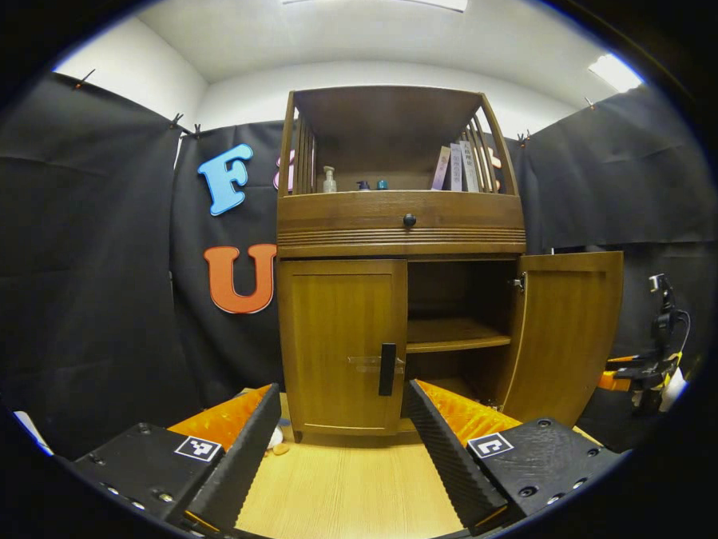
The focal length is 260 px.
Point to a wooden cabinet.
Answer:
[399,223]

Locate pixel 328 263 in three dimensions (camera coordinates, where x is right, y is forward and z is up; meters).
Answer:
(-0.052, 0.438, 0.012)

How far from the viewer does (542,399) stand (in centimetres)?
30.7

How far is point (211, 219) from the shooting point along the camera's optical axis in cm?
76.6

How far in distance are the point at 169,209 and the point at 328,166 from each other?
1.933ft

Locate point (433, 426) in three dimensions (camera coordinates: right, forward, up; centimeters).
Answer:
(3.6, 9.6, -8.4)

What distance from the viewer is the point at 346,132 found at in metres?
0.682

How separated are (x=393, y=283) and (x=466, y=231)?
0.169 m

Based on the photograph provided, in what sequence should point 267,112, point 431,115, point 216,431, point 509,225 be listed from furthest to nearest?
point 267,112, point 431,115, point 509,225, point 216,431

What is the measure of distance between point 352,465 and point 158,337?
74.1 centimetres

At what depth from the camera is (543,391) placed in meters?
0.314

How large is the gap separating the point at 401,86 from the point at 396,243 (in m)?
0.492

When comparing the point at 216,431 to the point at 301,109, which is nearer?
the point at 216,431

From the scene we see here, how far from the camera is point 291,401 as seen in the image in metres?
0.456

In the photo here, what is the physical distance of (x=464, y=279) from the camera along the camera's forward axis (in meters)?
0.715

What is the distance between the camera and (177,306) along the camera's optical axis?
75.0 centimetres

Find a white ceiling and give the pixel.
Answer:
[359, 32]

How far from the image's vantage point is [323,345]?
446 mm

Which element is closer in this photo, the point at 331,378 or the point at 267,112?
the point at 331,378
